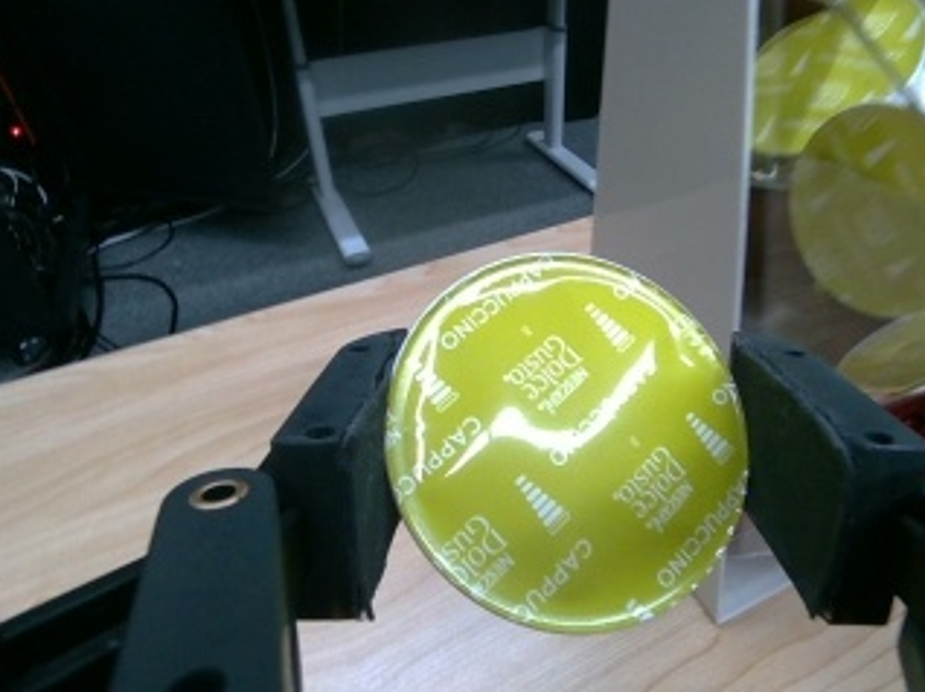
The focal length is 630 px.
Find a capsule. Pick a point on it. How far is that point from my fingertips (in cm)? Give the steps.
Where the fingertips would meet: pixel (560, 385), depth ≈ 11.4 cm
Capsule: pixel (565, 440), depth ≈ 7.5 cm
Forward = object depth - fingertip depth = 7.5 - 11.4 = -3.9 cm
Right of the fingertips ≈ -0.3 cm
Down from the fingertips ≈ 0.4 cm
Distance = √(forward² + right² + down²) = √((-3.9)² + (-0.3)² + 0.4²) = 3.9 cm
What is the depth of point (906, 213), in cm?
14.8
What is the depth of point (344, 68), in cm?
168.6
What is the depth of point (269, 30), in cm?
164.4
